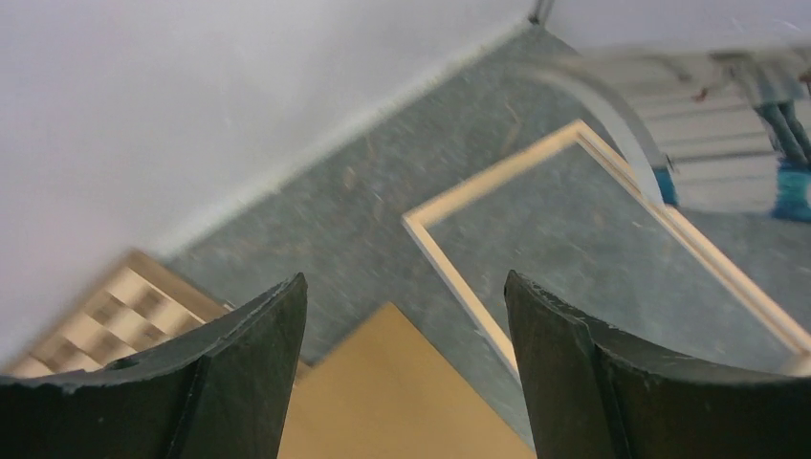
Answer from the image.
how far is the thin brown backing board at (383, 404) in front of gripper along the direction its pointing Roughly 5.8 cm ahead of the tips.
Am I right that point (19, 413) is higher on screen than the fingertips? No.
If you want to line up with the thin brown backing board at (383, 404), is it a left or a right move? For the thin brown backing board at (383, 404), it's left.
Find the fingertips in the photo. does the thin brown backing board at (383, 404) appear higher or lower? In the photo, the thin brown backing board at (383, 404) appears lower than the fingertips.
